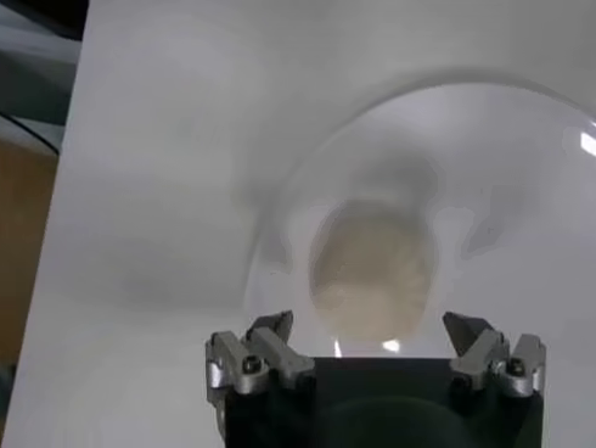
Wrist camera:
Q1. Could you tell me the width of the steamed baozi (inches)? Roughly is fine. Number only.
A1. 3

Q2. What's the distance to the steamed baozi from the camera position (inches)? Roughly is fine. Number only.
A2. 11

